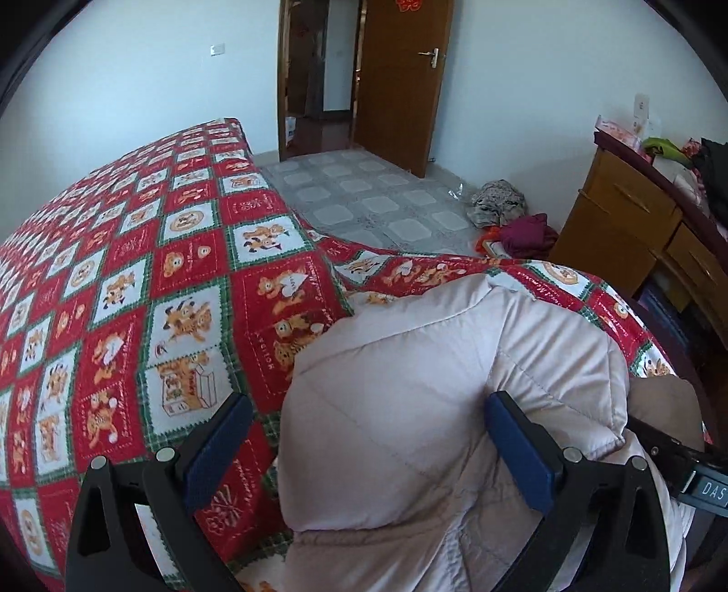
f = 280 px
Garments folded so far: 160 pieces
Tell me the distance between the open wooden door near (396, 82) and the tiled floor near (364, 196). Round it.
1.0 meters
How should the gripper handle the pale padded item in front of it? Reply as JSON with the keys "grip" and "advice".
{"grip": "pinch a fold of the fabric", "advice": "Close gently, lift slowly and avoid snagging or tearing the soft material."}
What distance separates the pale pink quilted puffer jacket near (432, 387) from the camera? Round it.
0.1 meters
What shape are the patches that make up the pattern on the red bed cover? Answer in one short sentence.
The patches are roughly square.
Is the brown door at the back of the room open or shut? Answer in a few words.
It is open.
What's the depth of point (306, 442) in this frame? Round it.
0.1 meters
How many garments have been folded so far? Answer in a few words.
160 pieces
